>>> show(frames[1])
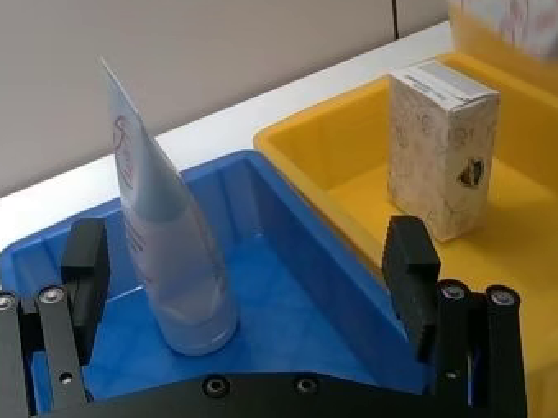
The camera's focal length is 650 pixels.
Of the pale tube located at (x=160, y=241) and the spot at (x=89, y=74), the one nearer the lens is the pale tube located at (x=160, y=241).
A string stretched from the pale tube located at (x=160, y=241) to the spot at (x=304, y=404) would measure 8 inches.
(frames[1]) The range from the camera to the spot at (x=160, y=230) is 12 inches.
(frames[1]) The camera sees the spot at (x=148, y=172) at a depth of 12 inches.
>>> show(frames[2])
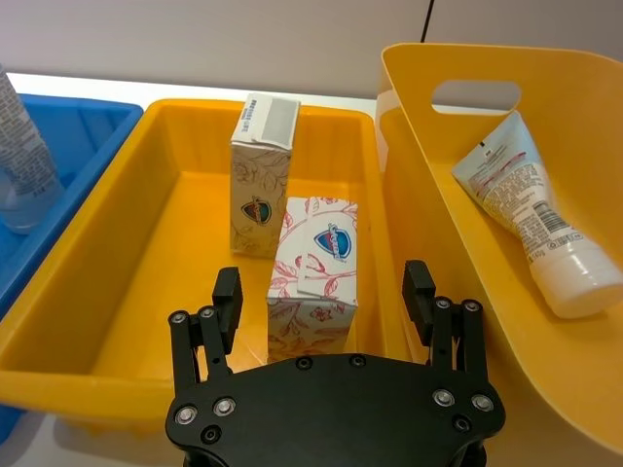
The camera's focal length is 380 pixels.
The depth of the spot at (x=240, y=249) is 11 inches.
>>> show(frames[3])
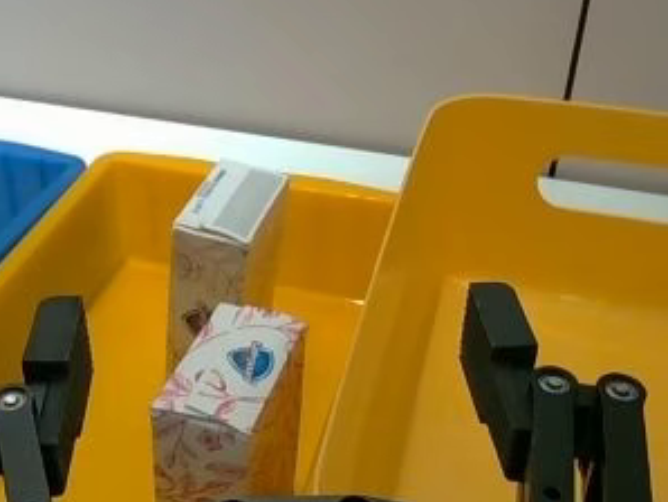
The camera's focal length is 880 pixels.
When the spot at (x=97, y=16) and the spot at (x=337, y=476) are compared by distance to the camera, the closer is the spot at (x=337, y=476).
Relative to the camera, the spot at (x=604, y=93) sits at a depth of 22 inches.
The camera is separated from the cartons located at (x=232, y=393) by 11 inches.
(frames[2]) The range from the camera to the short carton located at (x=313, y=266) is 6 inches.
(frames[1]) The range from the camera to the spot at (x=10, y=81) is 19 inches.
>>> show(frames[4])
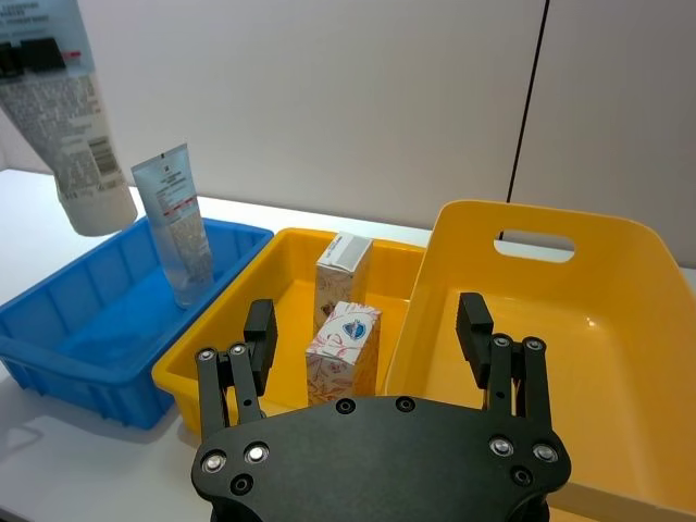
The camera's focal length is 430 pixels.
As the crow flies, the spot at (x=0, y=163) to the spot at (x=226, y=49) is 25 inches.
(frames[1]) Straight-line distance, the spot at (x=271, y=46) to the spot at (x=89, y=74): 7 inches.
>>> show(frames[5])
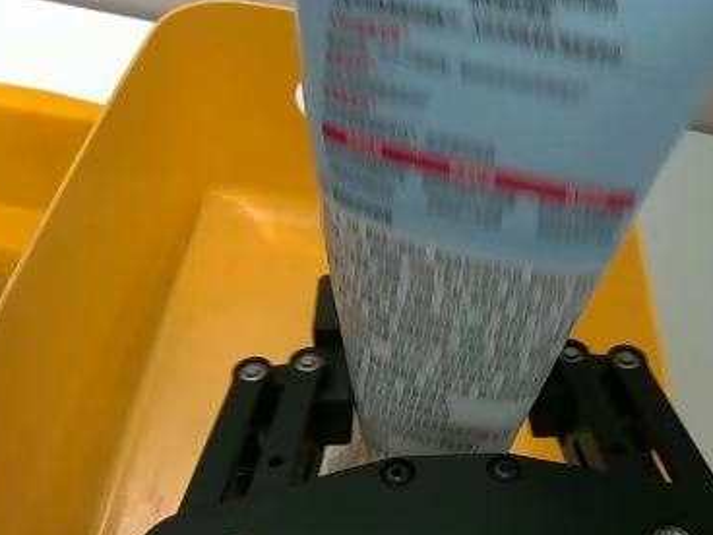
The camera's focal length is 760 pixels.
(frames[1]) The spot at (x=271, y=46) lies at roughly 24 inches from the camera.
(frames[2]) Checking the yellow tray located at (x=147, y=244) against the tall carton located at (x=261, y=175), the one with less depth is the tall carton.
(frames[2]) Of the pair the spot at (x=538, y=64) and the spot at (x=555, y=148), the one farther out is the spot at (x=555, y=148).
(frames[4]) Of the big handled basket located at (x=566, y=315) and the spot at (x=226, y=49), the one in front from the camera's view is the big handled basket located at (x=566, y=315).
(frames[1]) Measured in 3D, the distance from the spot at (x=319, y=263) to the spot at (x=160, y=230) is 4 inches.
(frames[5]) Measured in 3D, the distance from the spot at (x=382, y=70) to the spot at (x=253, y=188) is 13 inches.
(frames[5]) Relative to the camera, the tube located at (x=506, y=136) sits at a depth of 3 inches.
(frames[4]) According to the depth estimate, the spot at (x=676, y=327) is 13 inches from the camera.
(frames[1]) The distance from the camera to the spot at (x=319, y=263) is 14 inches.
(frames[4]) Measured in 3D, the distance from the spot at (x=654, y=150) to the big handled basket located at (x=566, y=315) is 8 inches.
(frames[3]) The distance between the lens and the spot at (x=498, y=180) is 19 inches.
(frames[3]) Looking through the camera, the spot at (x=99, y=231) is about 19 inches away.
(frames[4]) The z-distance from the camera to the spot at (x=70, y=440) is 14 inches.
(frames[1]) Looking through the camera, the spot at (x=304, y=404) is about 5 inches away.
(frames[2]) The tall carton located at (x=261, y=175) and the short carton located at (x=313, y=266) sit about 4 inches from each other.
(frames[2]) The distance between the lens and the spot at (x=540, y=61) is 12 inches.
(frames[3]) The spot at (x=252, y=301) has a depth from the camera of 15 inches.
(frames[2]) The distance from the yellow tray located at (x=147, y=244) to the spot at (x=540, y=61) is 13 inches.
